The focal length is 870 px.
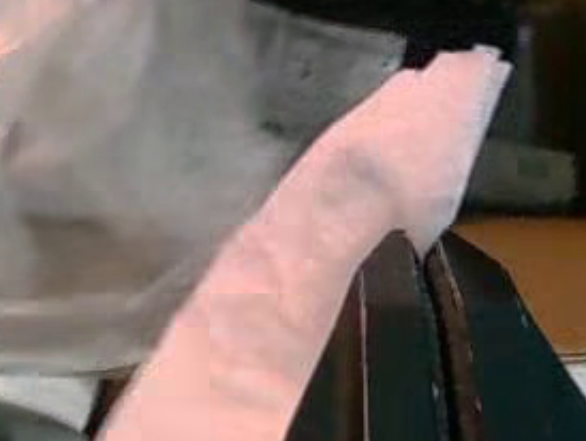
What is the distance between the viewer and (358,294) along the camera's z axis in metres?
0.089

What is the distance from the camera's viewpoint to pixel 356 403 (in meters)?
0.077

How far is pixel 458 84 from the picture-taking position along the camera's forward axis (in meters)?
0.118

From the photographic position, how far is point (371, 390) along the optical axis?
0.077 metres

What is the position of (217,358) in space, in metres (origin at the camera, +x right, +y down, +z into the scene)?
(-0.010, 0.018, 0.118)

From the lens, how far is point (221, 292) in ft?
0.403

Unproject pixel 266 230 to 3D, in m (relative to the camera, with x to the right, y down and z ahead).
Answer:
(-0.004, 0.001, 0.123)

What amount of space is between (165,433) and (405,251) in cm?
4.2

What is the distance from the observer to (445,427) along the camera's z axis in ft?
0.247

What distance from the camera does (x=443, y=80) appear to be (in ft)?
0.393

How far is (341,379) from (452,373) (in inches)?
0.40

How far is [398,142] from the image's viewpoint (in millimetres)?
116

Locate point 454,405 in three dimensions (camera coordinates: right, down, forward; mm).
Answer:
(14, 16, 77)

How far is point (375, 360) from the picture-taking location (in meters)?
0.079

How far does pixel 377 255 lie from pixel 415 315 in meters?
0.014
